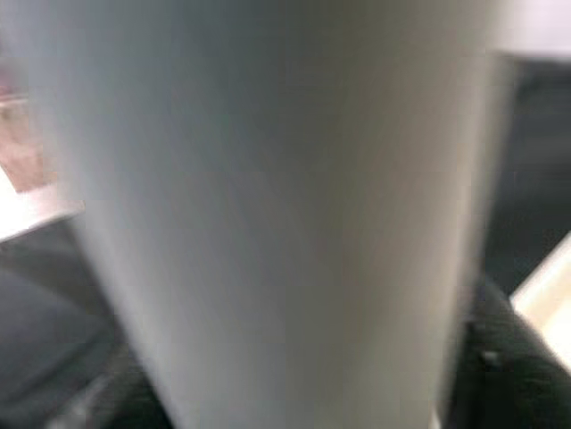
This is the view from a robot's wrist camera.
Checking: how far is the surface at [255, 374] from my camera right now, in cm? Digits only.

6.0

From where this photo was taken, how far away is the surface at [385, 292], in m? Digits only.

0.052

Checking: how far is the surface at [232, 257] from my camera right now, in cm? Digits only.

5.0

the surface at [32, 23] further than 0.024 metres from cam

yes

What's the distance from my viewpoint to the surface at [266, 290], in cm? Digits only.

5.2

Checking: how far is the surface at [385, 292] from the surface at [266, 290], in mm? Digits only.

17

